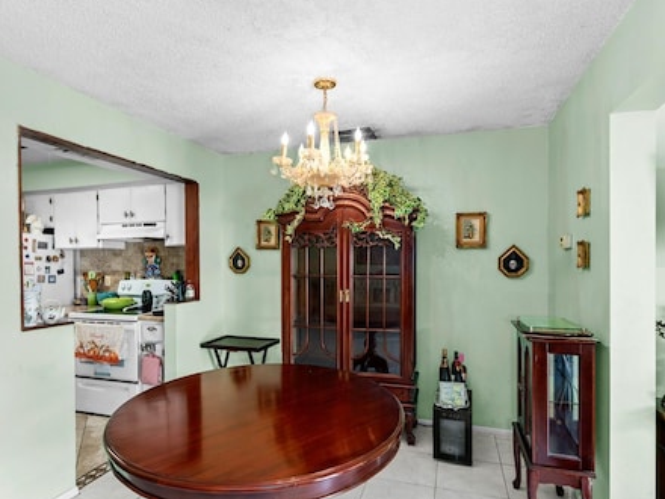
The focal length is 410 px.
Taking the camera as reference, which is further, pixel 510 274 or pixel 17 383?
pixel 510 274

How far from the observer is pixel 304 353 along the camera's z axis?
10.9ft

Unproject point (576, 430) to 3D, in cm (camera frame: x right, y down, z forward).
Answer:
(120, 89, 202)

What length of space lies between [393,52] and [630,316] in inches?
65.5

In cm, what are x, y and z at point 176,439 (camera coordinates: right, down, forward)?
(-54, 65, 138)

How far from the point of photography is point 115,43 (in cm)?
198

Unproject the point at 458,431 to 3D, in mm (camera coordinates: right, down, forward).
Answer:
(872, 1264, 2819)

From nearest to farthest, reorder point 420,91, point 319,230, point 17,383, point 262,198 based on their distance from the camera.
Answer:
1. point 17,383
2. point 420,91
3. point 319,230
4. point 262,198

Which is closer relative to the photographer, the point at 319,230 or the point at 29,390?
the point at 29,390

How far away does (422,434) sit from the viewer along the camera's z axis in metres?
3.26

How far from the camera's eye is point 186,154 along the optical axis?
3.51m

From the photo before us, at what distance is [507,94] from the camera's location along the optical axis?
262cm

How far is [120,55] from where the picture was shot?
6.85 feet

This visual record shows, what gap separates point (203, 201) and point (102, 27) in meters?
1.95

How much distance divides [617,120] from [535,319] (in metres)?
1.13

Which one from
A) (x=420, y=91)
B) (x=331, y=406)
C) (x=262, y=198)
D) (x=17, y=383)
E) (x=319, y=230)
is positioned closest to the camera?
(x=331, y=406)

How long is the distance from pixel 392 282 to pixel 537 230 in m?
1.21

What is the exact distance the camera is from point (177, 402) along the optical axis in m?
1.75

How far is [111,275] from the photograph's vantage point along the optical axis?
4629mm

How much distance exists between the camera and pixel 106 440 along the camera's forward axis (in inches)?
54.2

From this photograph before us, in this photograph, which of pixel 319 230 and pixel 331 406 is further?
pixel 319 230

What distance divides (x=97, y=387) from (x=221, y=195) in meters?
2.07

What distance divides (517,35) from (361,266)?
1.80m
